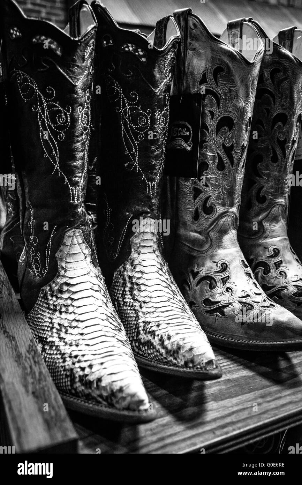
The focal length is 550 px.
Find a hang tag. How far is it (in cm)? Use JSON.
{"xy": [183, 135], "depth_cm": 64.9}
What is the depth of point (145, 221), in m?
0.63
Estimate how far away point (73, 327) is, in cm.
54.6
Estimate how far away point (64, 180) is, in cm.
55.9
